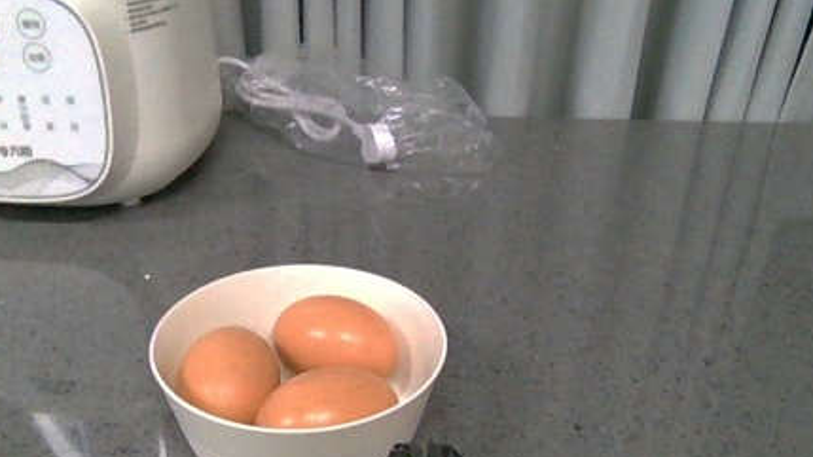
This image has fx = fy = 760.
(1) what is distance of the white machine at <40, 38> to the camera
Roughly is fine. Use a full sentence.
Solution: The estimated depth of the white machine at <40, 38> from the camera is 43 cm.
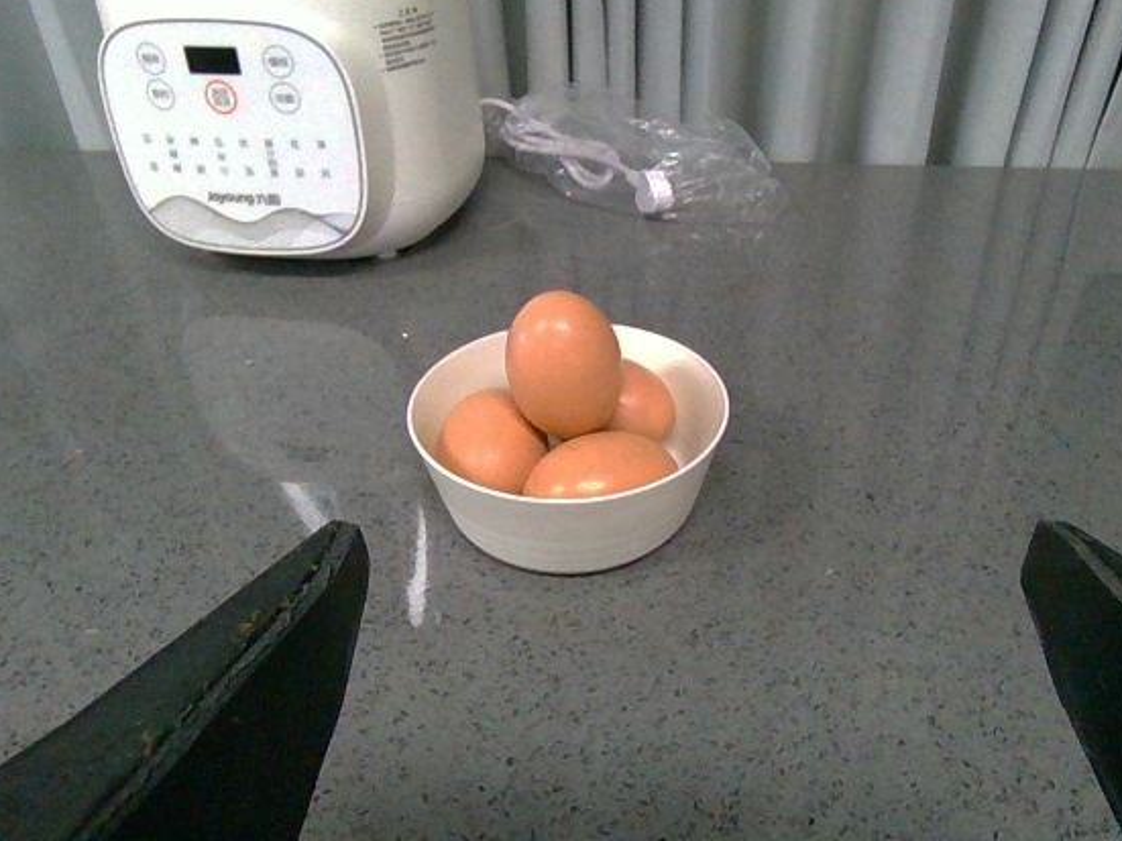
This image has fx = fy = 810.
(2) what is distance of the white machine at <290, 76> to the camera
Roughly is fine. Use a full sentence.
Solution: The estimated depth of the white machine at <290, 76> from the camera is 43 cm.
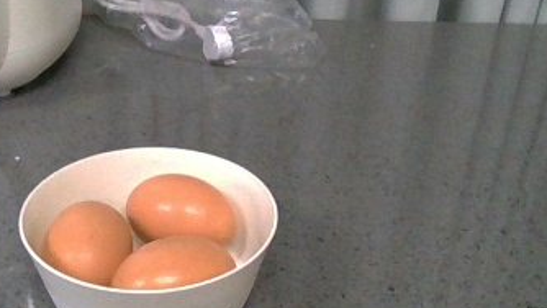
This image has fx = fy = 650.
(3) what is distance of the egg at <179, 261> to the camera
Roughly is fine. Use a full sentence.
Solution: The estimated depth of the egg at <179, 261> from the camera is 28 cm.
